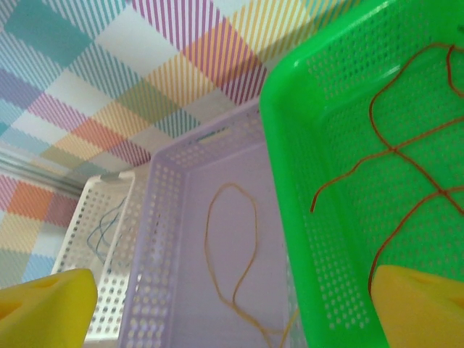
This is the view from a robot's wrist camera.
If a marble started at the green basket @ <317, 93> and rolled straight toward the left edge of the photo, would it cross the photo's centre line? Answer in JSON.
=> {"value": "yes"}
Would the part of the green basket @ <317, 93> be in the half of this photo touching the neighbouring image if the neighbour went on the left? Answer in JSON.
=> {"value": "no"}
